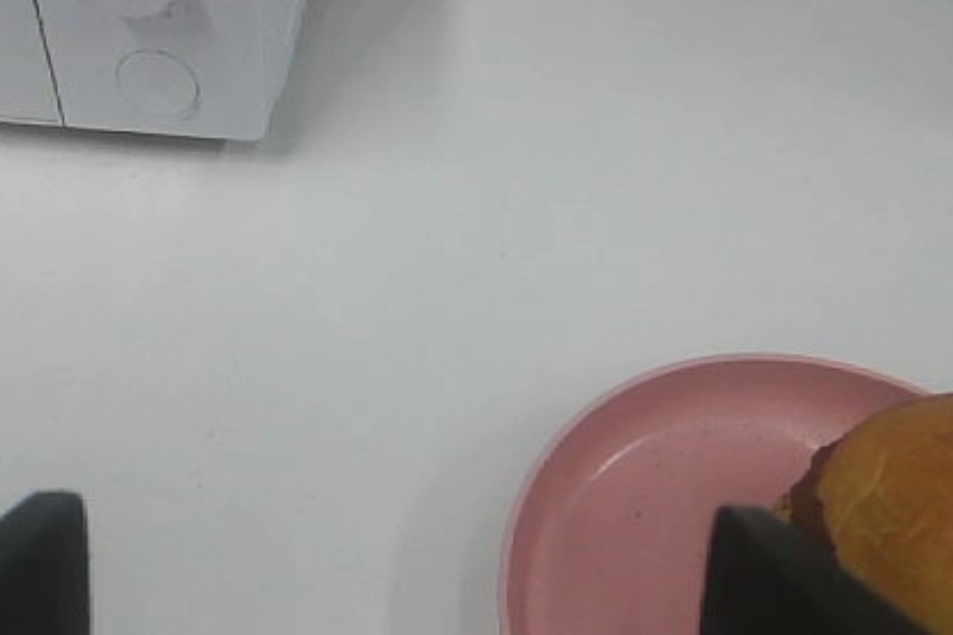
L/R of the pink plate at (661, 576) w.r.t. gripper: right
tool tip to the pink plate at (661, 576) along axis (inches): 8.8
